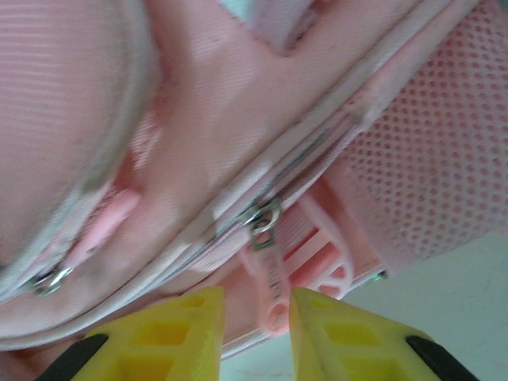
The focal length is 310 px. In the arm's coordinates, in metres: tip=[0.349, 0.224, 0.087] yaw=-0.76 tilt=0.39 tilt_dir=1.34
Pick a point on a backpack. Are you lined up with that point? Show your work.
Backpack: at (256, 148)
Spot straight below the gripper: (260, 293)
Error right in the picture ≈ 0.000 m
Error up in the picture ≈ 0.046 m
Picture right, in the arm's axes = (cos(yaw), sin(yaw)) = (cos(-0.76), sin(-0.76)) = (0.725, -0.689)
Picture up, in the arm's axes = (-sin(yaw), cos(yaw)) = (0.689, 0.725)
Move = error right * picture right + error up * picture up = 0.000 * (0.725, -0.689) + 0.046 * (0.689, 0.725) = (0.032, 0.033) m
New position = tip + move = (0.349, 0.224) + (0.032, 0.033) = (0.381, 0.257) m
Distance to move = sqrt(0.032^2 + 0.033^2) = 0.046 m
Lined up (within 0.02 m)? 0.046 >= 0.02, so no
